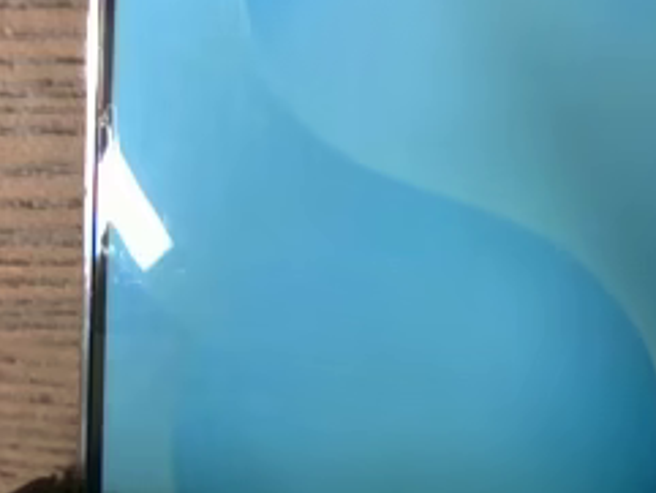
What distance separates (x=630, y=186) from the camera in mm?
88

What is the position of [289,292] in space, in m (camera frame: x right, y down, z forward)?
(-0.004, 0.005, 0.091)

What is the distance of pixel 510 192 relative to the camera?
0.089 meters

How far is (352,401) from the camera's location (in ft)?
0.300

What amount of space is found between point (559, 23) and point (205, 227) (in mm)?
41

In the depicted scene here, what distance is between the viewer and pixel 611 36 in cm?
8.7

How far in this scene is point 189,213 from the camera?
9.1cm

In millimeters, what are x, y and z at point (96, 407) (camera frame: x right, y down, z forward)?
(-23, 16, 95)

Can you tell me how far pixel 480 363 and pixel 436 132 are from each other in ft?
0.079

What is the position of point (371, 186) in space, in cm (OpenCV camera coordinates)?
(0.5, -0.6, 9.0)

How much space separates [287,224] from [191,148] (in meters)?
0.012

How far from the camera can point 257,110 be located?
90 mm

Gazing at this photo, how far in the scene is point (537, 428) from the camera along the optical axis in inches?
3.57

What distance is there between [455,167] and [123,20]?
36mm

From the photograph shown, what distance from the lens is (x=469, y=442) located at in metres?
0.091

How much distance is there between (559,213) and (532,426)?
2.2cm

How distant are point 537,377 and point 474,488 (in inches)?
0.53

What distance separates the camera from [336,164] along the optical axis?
0.090 metres
